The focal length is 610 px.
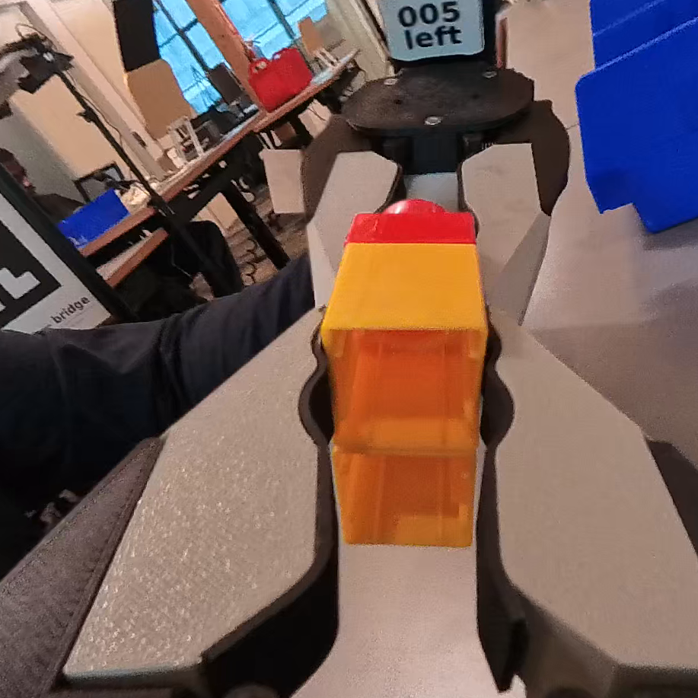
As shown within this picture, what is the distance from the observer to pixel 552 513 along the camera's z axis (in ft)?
0.255

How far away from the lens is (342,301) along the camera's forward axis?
0.403 feet

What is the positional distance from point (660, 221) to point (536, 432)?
29.8 centimetres

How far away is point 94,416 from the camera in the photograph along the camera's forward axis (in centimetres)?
46.8

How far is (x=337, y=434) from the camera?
0.124 meters

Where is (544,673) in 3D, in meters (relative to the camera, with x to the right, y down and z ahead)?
(0.023, 0.037, 0.067)

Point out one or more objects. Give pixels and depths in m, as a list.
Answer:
- yellow block [401, 300]: 0.121 m

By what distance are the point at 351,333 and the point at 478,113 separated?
14.9 centimetres

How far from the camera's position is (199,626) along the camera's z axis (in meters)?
0.067

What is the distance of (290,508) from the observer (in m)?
0.082

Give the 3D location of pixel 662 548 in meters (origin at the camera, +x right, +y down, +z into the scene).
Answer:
(0.039, 0.025, 0.072)

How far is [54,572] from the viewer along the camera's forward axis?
7.6 cm

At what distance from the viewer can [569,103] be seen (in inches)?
25.08
